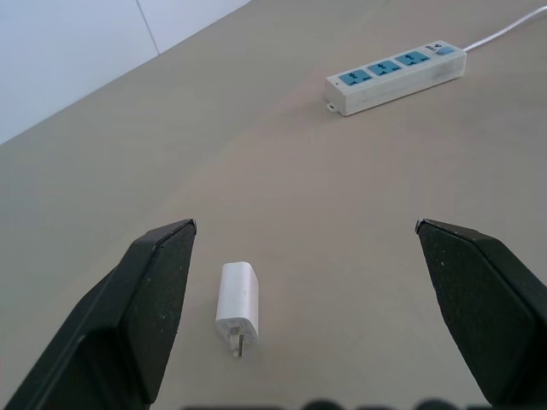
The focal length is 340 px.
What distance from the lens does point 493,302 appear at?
0.067m

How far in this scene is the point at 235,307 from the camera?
0.211m

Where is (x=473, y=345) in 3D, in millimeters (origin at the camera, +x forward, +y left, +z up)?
(75, -45, -32)

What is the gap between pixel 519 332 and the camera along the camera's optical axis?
61mm

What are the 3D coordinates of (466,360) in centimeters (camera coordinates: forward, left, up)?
(7.8, -4.6, -3.7)

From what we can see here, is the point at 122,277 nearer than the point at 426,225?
Yes

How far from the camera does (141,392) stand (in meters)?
0.066

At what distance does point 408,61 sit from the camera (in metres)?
0.422

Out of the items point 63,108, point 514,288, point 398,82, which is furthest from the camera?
point 63,108

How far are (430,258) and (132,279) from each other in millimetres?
79

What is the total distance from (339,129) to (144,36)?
558mm

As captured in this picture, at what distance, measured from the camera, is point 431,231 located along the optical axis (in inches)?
3.72

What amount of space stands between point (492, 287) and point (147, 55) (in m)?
0.827

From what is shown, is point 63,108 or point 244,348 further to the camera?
point 63,108

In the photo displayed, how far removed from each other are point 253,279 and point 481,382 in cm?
18.1

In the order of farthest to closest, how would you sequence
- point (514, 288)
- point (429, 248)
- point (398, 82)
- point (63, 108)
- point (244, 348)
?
point (63, 108) → point (398, 82) → point (244, 348) → point (429, 248) → point (514, 288)

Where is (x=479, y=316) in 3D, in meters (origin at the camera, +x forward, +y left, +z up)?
(0.072, -0.045, -0.024)

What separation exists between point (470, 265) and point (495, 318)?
1.3 cm

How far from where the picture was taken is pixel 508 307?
63mm

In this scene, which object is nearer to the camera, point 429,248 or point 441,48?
point 429,248

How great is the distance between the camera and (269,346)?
0.218 metres

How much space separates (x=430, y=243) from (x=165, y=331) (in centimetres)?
7.4

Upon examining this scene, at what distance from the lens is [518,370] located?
6.2 centimetres
